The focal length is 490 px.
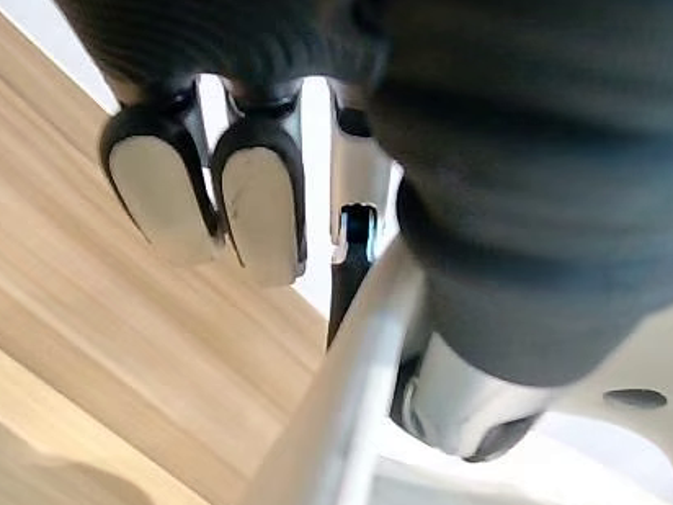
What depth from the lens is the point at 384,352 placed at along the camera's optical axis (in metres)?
0.07

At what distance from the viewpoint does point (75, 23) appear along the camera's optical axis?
0.07 metres

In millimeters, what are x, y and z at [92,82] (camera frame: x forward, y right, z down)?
(117, -57, -39)

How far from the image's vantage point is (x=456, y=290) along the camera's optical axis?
0.217 feet

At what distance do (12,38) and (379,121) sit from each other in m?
0.10

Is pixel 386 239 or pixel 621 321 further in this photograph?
pixel 386 239

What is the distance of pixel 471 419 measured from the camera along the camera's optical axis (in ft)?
0.29

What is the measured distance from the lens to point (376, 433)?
0.199ft

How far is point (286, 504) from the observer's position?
5.8cm

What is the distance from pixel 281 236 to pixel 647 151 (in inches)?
2.55

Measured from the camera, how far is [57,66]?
11.4cm

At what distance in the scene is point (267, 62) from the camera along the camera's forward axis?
0.250 feet

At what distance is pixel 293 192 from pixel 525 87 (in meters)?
0.05

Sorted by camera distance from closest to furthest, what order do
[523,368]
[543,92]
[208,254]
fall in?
[543,92] → [523,368] → [208,254]

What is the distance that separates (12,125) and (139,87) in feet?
0.16

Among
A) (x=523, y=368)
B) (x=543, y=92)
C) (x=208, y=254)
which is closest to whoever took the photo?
(x=543, y=92)

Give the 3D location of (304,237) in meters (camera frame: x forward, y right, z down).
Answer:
(0.105, -0.007, -0.003)

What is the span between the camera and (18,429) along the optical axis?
0.09m

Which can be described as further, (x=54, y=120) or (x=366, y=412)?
(x=54, y=120)

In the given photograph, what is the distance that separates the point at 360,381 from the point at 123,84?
0.199 ft

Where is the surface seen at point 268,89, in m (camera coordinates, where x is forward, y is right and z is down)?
(0.083, -0.011, -0.026)

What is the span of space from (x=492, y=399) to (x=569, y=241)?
1.38 inches

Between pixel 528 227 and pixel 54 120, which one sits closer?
pixel 528 227
